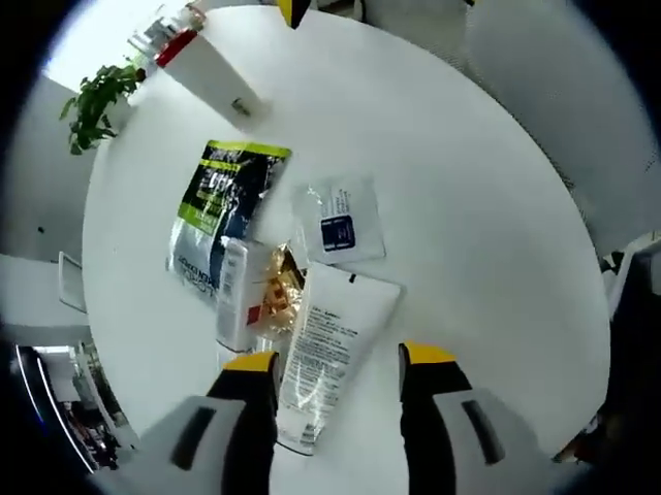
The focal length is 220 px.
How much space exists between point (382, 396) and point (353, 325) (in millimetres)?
67

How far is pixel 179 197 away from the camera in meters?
0.209

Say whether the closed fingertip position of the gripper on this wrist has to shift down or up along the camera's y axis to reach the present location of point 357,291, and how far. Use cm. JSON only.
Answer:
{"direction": "up", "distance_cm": 2.3}

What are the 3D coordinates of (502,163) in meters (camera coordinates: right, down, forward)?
(0.132, -0.066, 0.126)

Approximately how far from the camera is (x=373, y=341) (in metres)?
0.129

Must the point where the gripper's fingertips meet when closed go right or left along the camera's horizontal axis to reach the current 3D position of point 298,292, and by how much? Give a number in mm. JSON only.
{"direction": "left", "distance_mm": 23}

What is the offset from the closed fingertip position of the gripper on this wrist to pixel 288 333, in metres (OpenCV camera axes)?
(-0.031, 0.011, 0.020)

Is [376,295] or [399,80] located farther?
[399,80]

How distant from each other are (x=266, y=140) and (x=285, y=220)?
0.280 feet

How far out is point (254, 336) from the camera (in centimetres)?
13.9

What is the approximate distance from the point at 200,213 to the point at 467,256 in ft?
0.765

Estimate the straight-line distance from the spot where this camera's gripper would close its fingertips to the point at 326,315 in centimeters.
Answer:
1.2

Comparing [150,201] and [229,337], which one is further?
[150,201]

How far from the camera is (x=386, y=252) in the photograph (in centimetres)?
14.4

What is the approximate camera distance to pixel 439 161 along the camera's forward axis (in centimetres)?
14.0

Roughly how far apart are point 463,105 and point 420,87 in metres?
0.042

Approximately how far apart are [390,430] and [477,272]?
0.459ft

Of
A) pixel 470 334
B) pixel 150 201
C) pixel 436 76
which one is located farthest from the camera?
pixel 150 201

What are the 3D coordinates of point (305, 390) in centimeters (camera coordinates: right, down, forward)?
(-2.0, 9.5, 12.2)

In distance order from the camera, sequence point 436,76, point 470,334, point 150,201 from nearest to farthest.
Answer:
point 470,334 < point 436,76 < point 150,201

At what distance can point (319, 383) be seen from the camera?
4.80 inches

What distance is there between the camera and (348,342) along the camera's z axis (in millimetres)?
126

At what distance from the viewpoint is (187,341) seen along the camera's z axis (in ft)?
0.605

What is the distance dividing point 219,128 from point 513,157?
303 millimetres

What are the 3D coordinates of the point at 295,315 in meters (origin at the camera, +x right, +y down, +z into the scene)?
(-0.028, 0.048, 0.149)

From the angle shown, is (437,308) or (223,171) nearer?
(437,308)

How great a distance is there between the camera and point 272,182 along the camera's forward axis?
6.74 inches
